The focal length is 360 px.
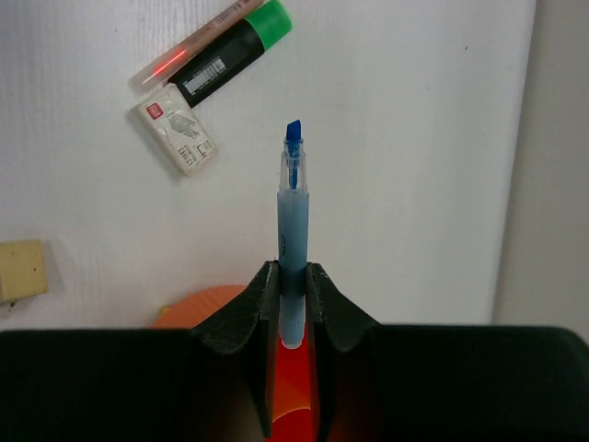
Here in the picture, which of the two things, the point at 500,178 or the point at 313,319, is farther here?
the point at 500,178

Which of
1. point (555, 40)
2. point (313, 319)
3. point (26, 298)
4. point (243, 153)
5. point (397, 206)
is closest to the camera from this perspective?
point (313, 319)

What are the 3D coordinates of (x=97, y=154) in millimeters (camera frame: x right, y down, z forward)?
(-123, -41, 228)

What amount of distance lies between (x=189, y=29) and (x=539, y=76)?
0.490m

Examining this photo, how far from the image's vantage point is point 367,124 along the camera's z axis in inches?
13.96

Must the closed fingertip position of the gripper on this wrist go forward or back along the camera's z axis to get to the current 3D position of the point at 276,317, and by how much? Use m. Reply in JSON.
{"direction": "back", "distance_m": 0.019}

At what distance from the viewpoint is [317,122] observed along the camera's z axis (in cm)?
32.0

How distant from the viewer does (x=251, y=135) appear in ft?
0.942

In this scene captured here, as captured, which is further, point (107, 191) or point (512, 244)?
point (512, 244)

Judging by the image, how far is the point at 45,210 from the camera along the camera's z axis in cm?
21.8

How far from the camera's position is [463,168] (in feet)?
1.502

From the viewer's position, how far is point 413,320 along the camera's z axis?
1.493ft

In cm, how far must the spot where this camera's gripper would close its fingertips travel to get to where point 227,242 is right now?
15.1

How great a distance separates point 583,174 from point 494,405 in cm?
57.1

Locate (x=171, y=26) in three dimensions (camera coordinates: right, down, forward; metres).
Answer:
(-0.080, -0.129, 0.240)

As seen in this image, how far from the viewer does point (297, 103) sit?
0.305 meters

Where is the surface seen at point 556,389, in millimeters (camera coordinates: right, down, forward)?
(22, 14, 30)

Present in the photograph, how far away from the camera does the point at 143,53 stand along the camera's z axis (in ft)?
0.766

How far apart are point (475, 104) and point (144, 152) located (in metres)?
0.401

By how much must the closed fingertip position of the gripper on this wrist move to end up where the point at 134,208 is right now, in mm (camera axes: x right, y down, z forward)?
(-107, -28, 98)

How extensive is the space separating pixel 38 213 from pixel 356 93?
272 mm

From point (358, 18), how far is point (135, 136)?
8.87 inches

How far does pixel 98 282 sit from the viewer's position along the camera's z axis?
0.792 feet

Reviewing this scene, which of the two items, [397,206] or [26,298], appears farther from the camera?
[397,206]

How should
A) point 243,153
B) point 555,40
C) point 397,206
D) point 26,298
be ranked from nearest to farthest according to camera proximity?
1. point 26,298
2. point 243,153
3. point 397,206
4. point 555,40

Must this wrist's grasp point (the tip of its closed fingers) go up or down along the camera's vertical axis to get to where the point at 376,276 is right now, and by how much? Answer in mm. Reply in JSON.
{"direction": "down", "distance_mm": 42}

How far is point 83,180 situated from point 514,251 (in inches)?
22.44
